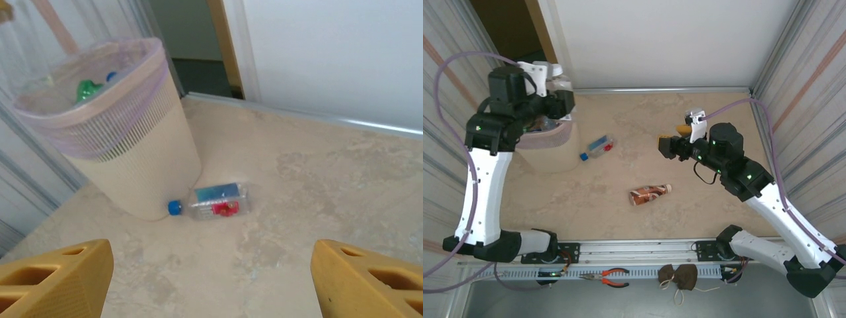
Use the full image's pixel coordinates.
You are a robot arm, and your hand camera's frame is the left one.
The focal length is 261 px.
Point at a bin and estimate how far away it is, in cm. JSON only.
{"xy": [133, 152], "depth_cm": 43.3}
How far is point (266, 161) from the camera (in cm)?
59.5
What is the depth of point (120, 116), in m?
0.388
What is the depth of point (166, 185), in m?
0.520
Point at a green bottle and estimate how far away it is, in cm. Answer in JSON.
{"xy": [86, 89], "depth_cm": 54.4}
